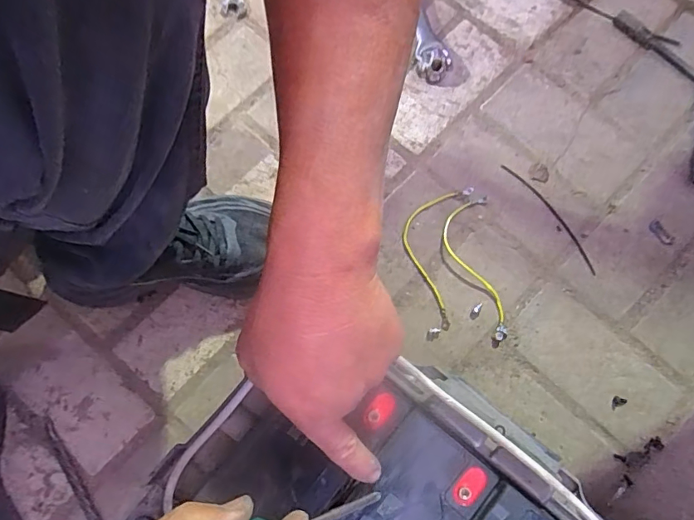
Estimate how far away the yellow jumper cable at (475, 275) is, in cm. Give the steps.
Edge pixels: (466, 201), (493, 348)
True size ≈ 16.9 cm
Size in the image = √((493 − 466)² + (348 − 201)²) = 149 px
Focal length ≈ 470 px
Distance from the camera = focal length × true size ÷ size in the image = 470 × 16.9 ÷ 149 = 53.3 cm
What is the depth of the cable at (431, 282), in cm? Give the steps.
Edge pixels: (453, 191), (428, 338)
True size ≈ 17.0 cm
Size in the image = √((453 − 428)² + (338 − 191)²) = 149 px
Distance from the camera = focal length × true size ÷ size in the image = 470 × 17.0 ÷ 149 = 53.6 cm
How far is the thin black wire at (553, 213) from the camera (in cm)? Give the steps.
Edge pixels: (503, 164), (596, 273)
True size ≈ 16.4 cm
Size in the image = √((596 − 503)² + (273 − 164)²) = 143 px
Distance from the camera = focal length × true size ÷ size in the image = 470 × 16.4 ÷ 143 = 53.9 cm
